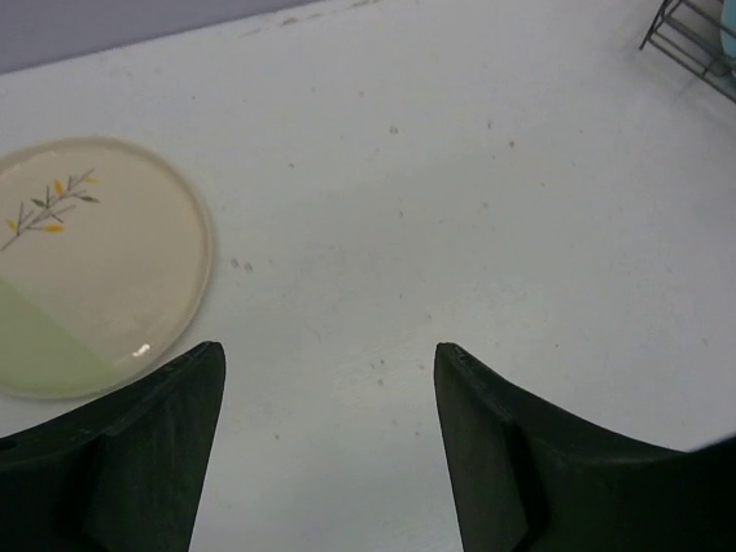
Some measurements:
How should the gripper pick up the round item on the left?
Gently, by its rim.
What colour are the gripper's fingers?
The gripper's fingers are black.
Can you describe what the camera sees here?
A pale, speckled surface fills most of the view, with a decorated plate partly cut off at the left edge. Part of a wire rack shows in the top right corner. Two dark gripper fingers reach in from the bottom, with nothing between them.
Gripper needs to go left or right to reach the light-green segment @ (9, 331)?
left
